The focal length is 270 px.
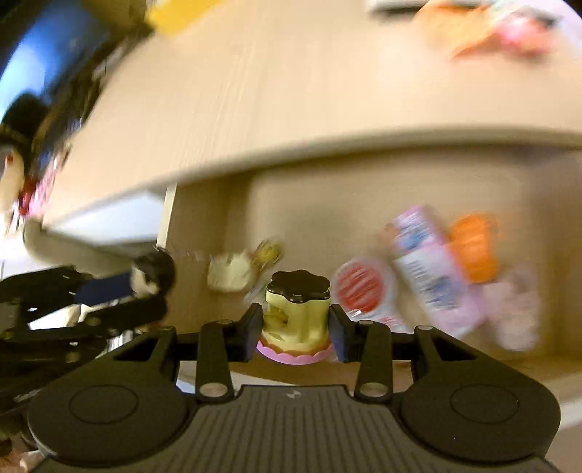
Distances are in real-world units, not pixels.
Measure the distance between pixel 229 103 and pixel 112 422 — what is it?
1.036 ft

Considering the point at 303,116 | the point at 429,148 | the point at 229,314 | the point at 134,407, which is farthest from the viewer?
the point at 229,314

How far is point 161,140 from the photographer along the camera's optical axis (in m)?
0.318

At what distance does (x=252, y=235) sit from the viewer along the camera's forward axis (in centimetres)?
36.0

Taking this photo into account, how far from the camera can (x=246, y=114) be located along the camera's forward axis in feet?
0.847

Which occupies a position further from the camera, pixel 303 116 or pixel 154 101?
pixel 154 101

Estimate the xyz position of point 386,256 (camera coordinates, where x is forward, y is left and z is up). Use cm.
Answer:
(28.7, -10.0, -0.9)

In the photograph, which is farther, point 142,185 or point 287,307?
point 142,185

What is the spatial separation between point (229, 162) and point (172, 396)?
0.773 feet

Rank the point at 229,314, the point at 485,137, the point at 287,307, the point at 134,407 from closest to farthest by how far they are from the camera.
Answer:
the point at 134,407 < the point at 287,307 < the point at 485,137 < the point at 229,314

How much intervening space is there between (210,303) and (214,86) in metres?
0.295

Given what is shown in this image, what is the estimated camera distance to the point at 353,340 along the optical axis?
0.313 feet

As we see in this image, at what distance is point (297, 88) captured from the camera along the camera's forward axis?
24.0 centimetres

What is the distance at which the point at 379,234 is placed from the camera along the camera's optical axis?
294 mm

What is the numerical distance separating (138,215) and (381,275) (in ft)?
1.219

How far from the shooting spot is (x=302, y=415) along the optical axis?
0.049 metres

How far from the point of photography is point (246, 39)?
30.9cm

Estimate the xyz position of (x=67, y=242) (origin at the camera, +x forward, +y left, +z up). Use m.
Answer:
(0.588, 0.682, 0.017)

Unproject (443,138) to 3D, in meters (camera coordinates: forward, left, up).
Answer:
(0.178, -0.117, 0.087)

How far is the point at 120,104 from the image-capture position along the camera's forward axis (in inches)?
17.93

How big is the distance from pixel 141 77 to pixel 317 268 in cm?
57.5

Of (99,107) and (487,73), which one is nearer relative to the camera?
(487,73)

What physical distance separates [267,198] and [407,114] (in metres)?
0.224
